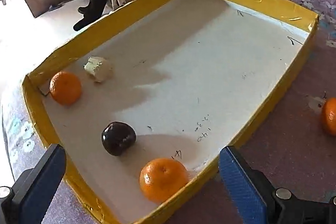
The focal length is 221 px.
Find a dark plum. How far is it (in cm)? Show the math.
Position in the image: (119, 138)
Edge pixels: (107, 126), (127, 148)
Apparent size = sqrt((127 - 107)**2 + (148 - 126)**2) = 30 px
Physical size ~ 2.6 cm
Depth = focal length * physical size / apparent size = 221 * 2.6 / 30 = 19.2 cm
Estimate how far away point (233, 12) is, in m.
0.296
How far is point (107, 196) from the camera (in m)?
0.165
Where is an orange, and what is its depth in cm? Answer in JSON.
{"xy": [164, 179], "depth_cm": 13.8}
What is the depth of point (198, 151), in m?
0.175
